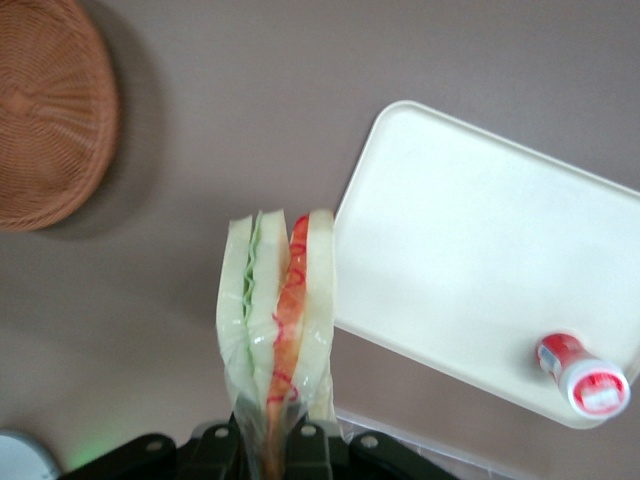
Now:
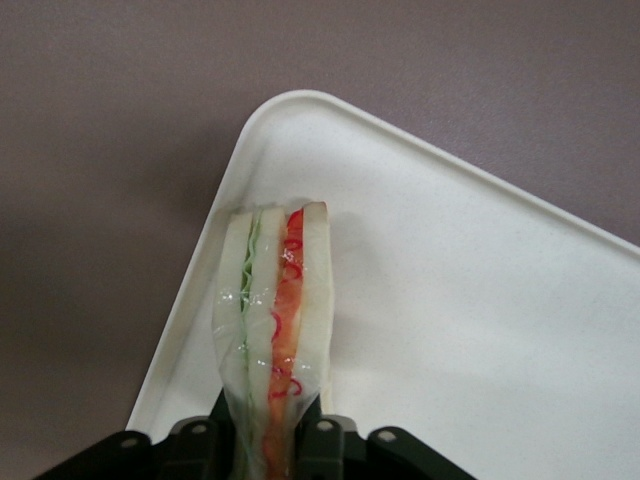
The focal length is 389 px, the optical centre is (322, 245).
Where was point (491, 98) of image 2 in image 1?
[491, 103]
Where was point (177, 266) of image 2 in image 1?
[338, 195]
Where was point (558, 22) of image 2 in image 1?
[519, 67]
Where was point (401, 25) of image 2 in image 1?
[446, 73]
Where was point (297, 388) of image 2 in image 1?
moved
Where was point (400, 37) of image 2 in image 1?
[446, 79]
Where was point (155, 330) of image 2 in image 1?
hidden
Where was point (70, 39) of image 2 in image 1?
[292, 90]
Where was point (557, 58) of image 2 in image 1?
[521, 83]
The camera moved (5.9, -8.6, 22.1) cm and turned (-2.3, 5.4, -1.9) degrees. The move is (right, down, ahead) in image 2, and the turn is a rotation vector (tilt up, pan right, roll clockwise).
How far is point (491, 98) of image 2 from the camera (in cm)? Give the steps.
In image 1: (491, 103)
Lens distortion: small
With the camera's turn undone = (491, 103) rotated by (2.3, -5.4, 1.9) degrees = (456, 96)
Parallax in x = 456 − 491 = -35 px
Pixels from centre = 456 − 322 = 134 px
Depth = (focal length × move right − pixels from centre × move ahead) ÷ parallax = (389 × 5.9 − 134 × 22.1) ÷ (-35) = (2295.1 − 2961.4) ÷ (-35) = -666.3 ÷ (-35) = 19.0 cm
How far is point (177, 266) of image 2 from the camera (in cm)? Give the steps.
In image 1: (338, 195)
Lens distortion: small
With the camera's turn undone = (338, 195) rotated by (2.3, -5.4, 1.9) degrees = (303, 179)
Parallax in x = 303 − 177 = 126 px
Pixels from centre = 303 − 322 = -19 px
Depth = (focal length × move right − pixels from centre × move ahead) ÷ parallax = (389 × 5.9 − (-19) × 22.1) ÷ 126 = (2295.1 − (-419.9)) ÷ 126 = 2715 ÷ 126 = 21.5 cm
